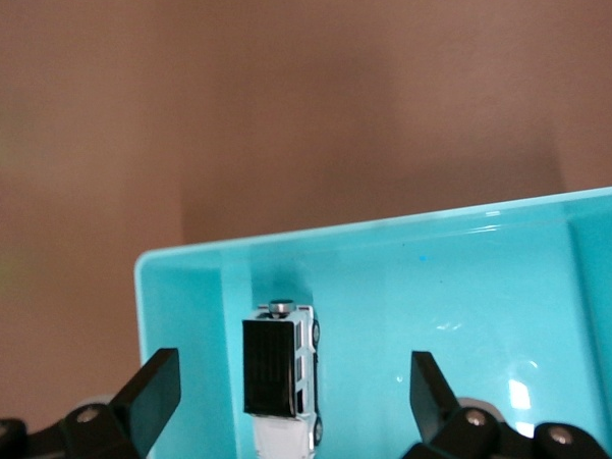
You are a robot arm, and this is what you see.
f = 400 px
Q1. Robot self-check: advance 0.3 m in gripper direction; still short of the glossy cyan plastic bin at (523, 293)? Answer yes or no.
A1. no

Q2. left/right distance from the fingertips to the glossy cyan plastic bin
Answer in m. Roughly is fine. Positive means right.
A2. 0.17

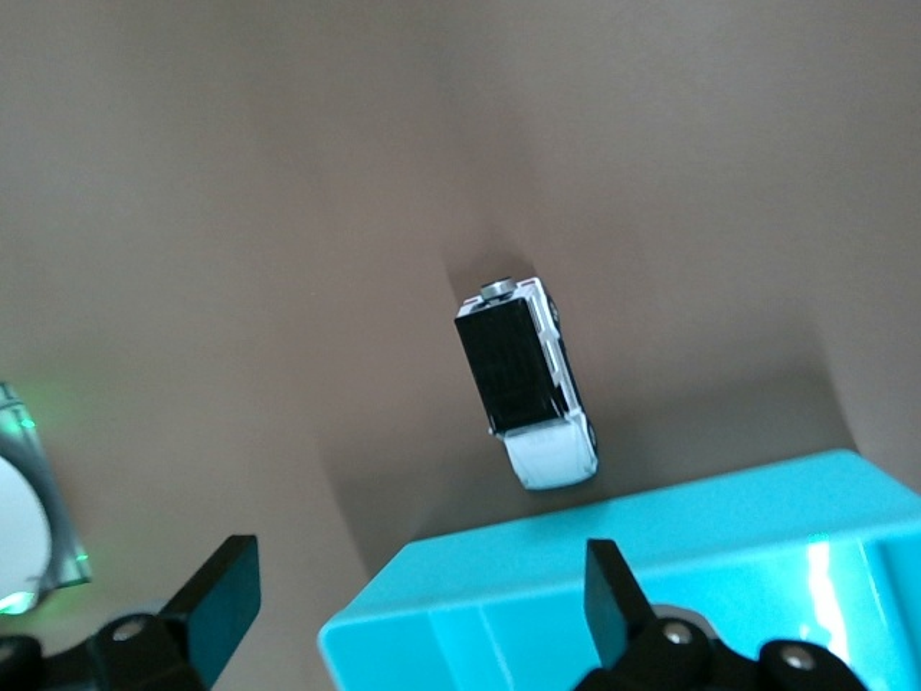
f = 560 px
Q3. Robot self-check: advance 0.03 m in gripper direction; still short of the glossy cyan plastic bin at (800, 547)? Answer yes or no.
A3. yes

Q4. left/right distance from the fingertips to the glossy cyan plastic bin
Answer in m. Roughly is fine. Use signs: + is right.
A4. 0.16

